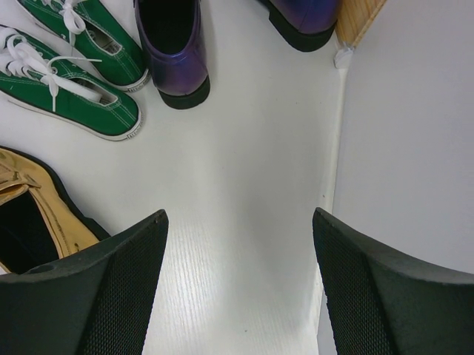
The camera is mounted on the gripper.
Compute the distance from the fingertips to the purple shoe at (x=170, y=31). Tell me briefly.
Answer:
Looks like 11.4 inches.
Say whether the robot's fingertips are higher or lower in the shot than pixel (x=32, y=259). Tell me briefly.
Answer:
In the shot, the robot's fingertips appear higher than pixel (x=32, y=259).
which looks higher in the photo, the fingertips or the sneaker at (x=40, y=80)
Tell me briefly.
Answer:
The sneaker at (x=40, y=80) is higher in the photo.
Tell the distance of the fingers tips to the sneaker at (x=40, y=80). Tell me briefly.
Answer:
13.2 inches, roughly.
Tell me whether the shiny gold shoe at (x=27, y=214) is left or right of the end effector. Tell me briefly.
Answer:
The shiny gold shoe at (x=27, y=214)? left.
